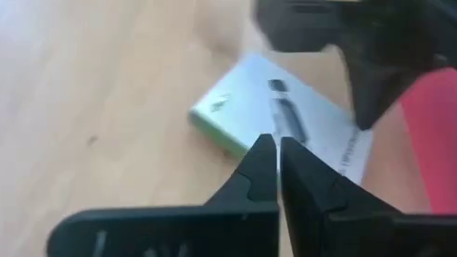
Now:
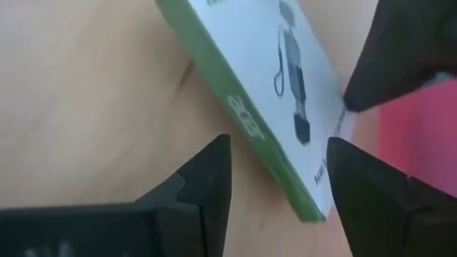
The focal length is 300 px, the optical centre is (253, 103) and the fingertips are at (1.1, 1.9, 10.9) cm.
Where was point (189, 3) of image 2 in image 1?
[204, 115]
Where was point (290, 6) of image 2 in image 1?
[282, 79]
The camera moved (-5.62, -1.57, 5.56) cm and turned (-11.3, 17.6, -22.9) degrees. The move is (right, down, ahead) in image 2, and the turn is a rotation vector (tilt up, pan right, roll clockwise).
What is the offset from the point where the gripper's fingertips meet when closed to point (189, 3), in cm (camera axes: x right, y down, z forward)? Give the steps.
In image 1: (204, 115)
Lens distortion: small
Corrected for the turn = (204, 115) rotated by (11.3, -17.6, 22.9) degrees = (113, 12)
Disparity in x = 113 - 189 = -76 px
Pixels from centre = 113 - 253 = -140 px
Depth = (focal length · move right - pixels from centre · move ahead) / disparity = (300 · (-5.62) - (-140) · 5.56) / (-76) = (-1686 - (-778.4)) / (-76) = -907.6 / (-76) = 11.9 cm
Right of the camera = (x - centre x) · depth / focal length = (189 - 253) · 11.9 / 300 = -2.5 cm
Down from the camera = (y - centre y) · depth / focal length = (3 - 103) · 11.9 / 300 = -4.0 cm
From the fingertips = (right, down, depth) - fingertips = (-2.5, -4.0, 11.9) - (1.1, 1.9, 10.9) = (-3.6, -5.9, 1.0) cm
Between the fingers? no
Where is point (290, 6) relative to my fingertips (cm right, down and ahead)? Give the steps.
In image 1: (282, 79)
Lens distortion: small
Corrected for the turn = (282, 79) rotated by (11.3, -17.6, 22.9) degrees = (210, 13)
Disparity in x = 210 - 290 = -80 px
Pixels from centre = 210 - 253 = -43 px
Depth = (focal length · move right - pixels from centre · move ahead) / disparity = (300 · (-5.62) - (-43) · 5.56) / (-80) = (-1686 - (-239.08)) / (-80) = -1446.92 / (-80) = 18.1 cm
Right of the camera = (x - centre x) · depth / focal length = (290 - 253) · 18.1 / 300 = 2.2 cm
Down from the camera = (y - centre y) · depth / focal length = (6 - 103) · 18.1 / 300 = -5.9 cm
From the fingertips = (right, down, depth) - fingertips = (2.2, -5.9, 18.1) - (1.1, 1.9, 10.9) = (1.1, -7.8, 7.2) cm
Between the fingers? no
